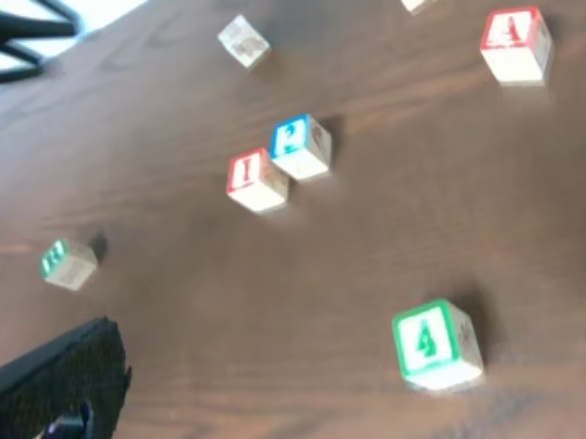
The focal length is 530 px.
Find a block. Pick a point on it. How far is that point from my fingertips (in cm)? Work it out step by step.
Where the fingertips would meet: at (372, 358), depth ≈ 9.5 cm
Block: at (438, 351), depth ≈ 23.5 cm
Forward = object depth − fingertip depth = 23.5 − 9.5 = 14.0 cm
Right of the fingertips ≈ 2.9 cm
Down from the fingertips ≈ 4.9 cm
Total distance = √(forward² + right² + down²) = √(14.0² + 2.9² + 4.9²) = 15.1 cm
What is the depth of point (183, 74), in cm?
54.0
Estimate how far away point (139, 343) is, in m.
0.383
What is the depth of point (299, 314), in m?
0.322
